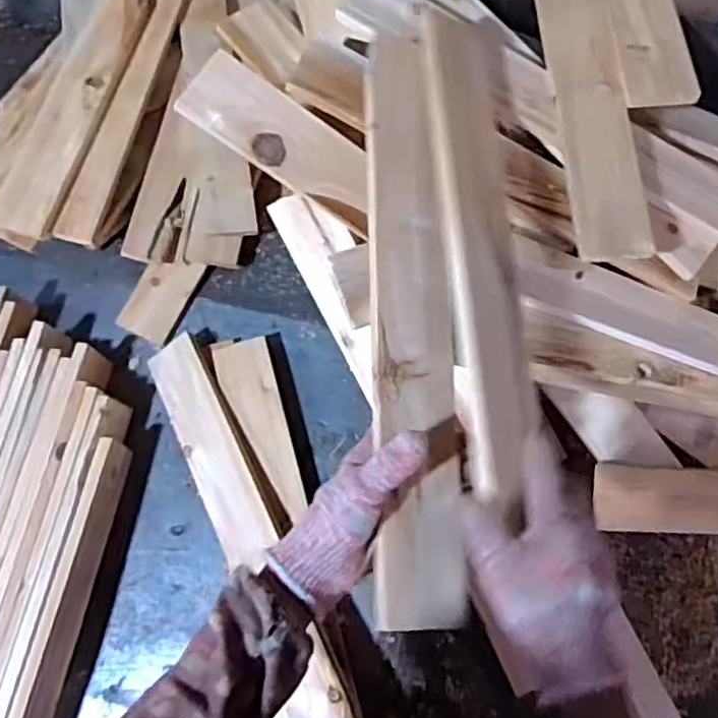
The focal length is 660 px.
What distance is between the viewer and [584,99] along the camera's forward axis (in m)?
0.63

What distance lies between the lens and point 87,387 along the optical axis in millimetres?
805

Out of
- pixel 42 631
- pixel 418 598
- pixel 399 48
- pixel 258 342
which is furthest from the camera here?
pixel 258 342

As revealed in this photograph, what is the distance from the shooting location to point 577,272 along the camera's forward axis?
624 millimetres

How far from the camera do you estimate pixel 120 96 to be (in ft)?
2.91

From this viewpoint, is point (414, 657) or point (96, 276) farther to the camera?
point (96, 276)

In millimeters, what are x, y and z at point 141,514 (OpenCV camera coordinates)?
(-256, 185, 819)

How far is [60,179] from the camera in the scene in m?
0.84

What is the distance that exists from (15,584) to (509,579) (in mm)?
556

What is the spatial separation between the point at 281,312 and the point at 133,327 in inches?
7.44

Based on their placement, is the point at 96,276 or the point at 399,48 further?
the point at 96,276

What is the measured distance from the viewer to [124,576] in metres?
0.79

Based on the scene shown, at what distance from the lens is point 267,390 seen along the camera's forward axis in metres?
0.81

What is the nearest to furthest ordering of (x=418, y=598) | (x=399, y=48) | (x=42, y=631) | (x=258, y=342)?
(x=418, y=598), (x=399, y=48), (x=42, y=631), (x=258, y=342)

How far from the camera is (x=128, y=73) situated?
894mm

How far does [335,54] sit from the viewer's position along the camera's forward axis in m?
0.60

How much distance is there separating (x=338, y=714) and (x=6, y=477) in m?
0.45

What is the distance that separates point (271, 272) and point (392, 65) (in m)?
0.40

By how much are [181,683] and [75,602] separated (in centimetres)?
38.1

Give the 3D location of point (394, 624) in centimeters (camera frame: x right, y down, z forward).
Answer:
(2.7, 19.1, 47.7)

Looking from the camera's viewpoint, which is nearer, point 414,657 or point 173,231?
point 414,657

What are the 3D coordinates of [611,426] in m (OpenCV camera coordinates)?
(0.266, 0.071, 0.673)

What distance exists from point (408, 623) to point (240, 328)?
1.624 feet
